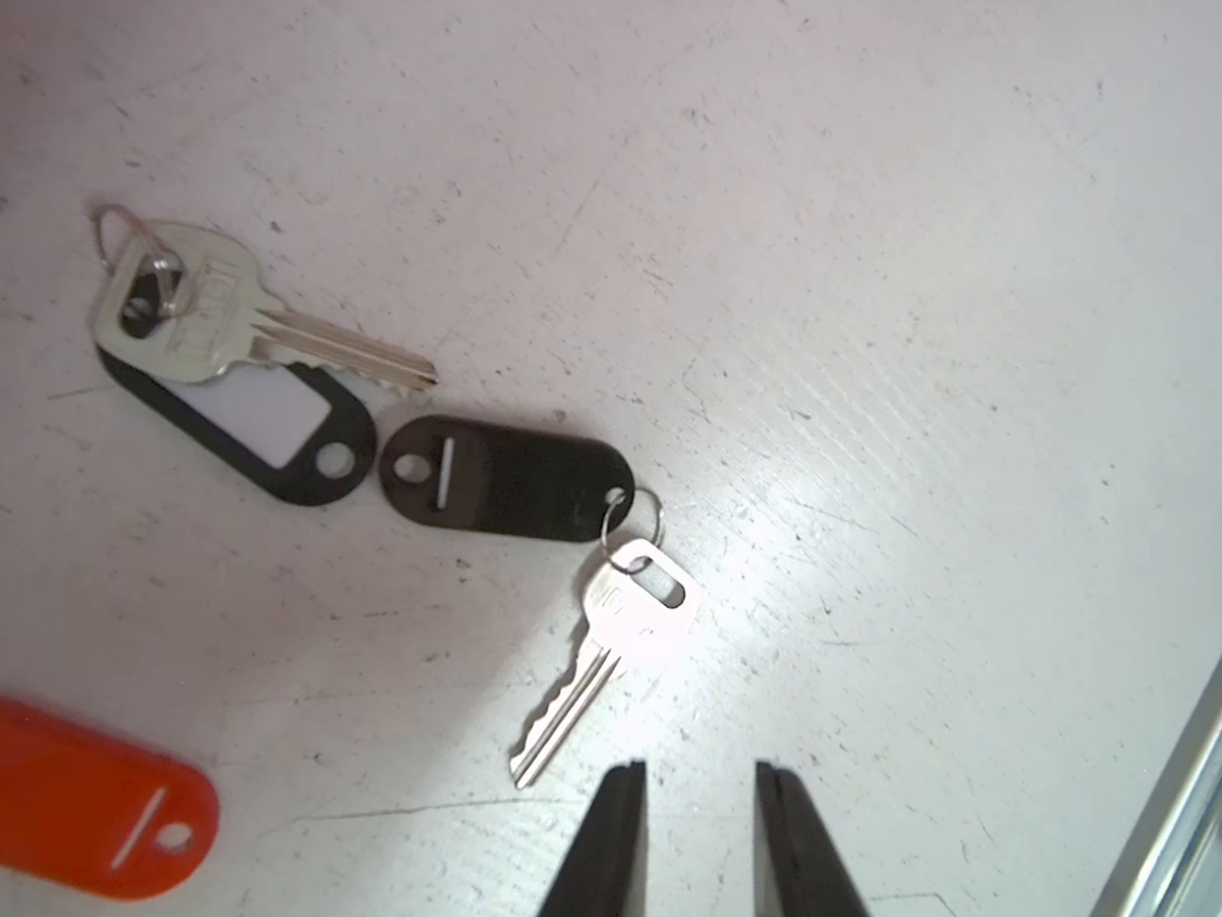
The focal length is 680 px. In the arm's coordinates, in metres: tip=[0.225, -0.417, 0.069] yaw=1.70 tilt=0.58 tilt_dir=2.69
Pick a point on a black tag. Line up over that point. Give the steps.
Black tag: at (464, 476)
Spot straight below the gripper: (606, 674)
Gap right in the image ≈ -0.030 m
Gap up in the image ≈ 0.041 m
Image right, in the arm's axes = (cos(yaw), sin(yaw)) = (cos(1.70), sin(1.70)) = (-0.129, 0.992)
Image up, in the arm's axes = (-sin(yaw), cos(yaw)) = (-0.992, -0.129)
Move = gap right × image right + gap up × image up = -0.030 × (-0.129, 0.992) + 0.041 × (-0.992, -0.129) = (-0.037, -0.035) m
Goal = tip + move = (0.225, -0.417) + (-0.037, -0.035) = (0.188, -0.452) m
Length of the move = √((-0.037)² + (-0.035)²) = 0.051 m
Lined up before the move (within 0.02 m)? 0.051 ≥ 0.02, so no
